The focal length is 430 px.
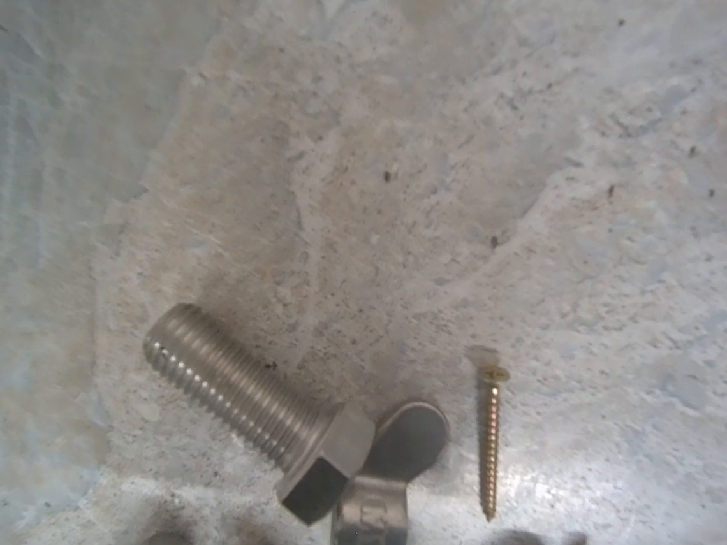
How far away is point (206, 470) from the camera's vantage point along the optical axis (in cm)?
10.5

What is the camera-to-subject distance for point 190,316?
8.8cm

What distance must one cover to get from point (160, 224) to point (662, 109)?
10.7cm

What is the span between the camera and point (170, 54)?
9.1 centimetres

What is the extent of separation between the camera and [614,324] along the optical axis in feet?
0.322

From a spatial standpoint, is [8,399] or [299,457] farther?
[8,399]

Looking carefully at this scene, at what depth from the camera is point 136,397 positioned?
0.336 feet

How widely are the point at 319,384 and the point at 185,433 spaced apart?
37 mm

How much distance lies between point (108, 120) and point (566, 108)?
0.094 m

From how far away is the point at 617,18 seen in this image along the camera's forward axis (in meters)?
0.089

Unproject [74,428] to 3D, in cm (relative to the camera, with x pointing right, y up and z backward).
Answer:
(-7.3, -3.7, -10.4)

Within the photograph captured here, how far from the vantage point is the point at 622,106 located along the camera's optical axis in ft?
0.300

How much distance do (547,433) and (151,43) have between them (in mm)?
119

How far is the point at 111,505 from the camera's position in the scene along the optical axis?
4.23 inches

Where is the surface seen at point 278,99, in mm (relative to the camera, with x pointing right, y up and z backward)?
(-18, 32, -92)

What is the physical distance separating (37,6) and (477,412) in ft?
0.402

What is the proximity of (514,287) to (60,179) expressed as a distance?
10.2 centimetres

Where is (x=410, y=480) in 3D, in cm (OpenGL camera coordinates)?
(1.1, -4.6, -9.6)

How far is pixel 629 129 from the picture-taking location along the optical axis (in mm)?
92

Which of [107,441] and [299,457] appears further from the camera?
[107,441]
